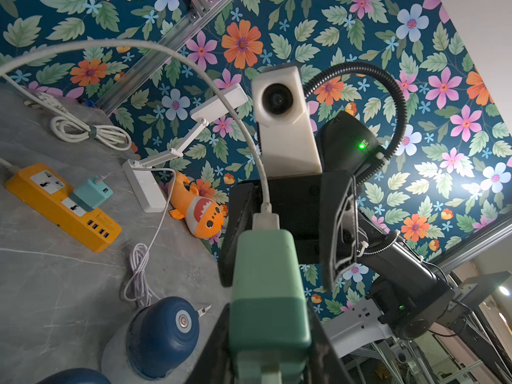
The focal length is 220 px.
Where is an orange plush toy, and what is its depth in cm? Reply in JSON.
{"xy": [201, 212], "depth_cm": 64.4}
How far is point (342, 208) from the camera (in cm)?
14.8
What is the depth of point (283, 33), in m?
0.63
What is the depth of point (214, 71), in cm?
65.3
